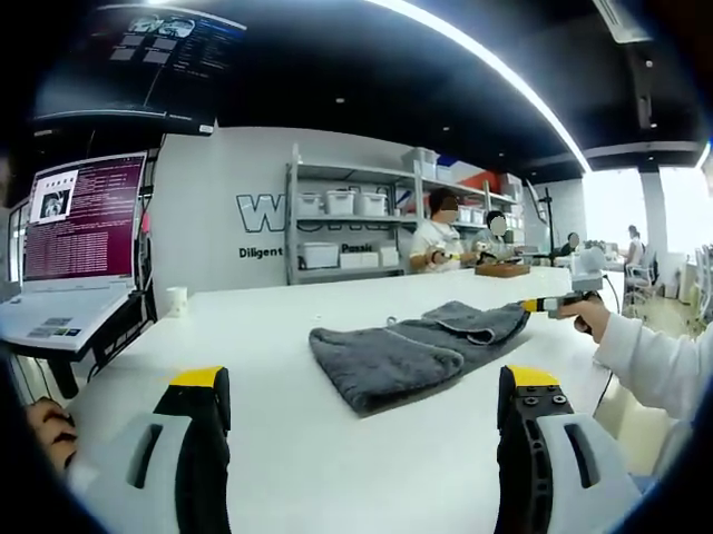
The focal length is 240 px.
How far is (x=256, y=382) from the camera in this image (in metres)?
0.281

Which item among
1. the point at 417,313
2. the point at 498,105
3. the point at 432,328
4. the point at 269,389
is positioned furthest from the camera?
the point at 498,105

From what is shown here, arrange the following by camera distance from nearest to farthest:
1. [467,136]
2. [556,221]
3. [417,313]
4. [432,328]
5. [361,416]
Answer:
[361,416]
[432,328]
[417,313]
[467,136]
[556,221]

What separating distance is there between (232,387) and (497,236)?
247.2 cm

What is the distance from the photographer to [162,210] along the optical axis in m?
1.939

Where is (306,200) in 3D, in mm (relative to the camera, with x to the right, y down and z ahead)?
(-567, -689, 2381)

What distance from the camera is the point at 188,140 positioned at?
200.6cm

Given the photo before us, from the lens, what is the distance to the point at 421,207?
2.753m

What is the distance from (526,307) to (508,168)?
5.309 metres

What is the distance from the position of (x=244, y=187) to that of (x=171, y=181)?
3.194ft

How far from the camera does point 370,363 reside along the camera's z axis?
1.014 ft

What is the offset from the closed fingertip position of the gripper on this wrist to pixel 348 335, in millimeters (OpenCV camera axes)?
(-22, 83, 320)

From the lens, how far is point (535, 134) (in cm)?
273.1

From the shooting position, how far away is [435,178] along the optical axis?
2984 mm

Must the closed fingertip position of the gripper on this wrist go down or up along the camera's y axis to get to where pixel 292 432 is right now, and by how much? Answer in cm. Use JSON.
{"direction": "down", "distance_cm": 11.8}

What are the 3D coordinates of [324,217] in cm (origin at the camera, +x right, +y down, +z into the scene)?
(-36.4, -49.1, 233.0)

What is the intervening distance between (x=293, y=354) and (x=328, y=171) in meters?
2.514

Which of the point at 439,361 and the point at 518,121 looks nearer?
the point at 439,361

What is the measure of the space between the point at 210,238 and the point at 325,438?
2.784 metres

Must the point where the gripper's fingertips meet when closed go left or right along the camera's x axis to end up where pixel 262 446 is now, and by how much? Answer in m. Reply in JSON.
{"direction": "left", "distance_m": 0.091}

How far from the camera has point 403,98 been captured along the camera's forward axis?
2309 millimetres

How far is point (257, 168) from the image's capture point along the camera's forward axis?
253.3cm

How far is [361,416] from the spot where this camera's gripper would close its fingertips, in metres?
0.148

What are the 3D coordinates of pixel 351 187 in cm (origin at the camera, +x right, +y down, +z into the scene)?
(-12.6, -106.3, 306.6)

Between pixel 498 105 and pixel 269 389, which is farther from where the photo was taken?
pixel 498 105

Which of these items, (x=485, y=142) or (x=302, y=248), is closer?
(x=302, y=248)

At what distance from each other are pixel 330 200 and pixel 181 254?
1836 millimetres
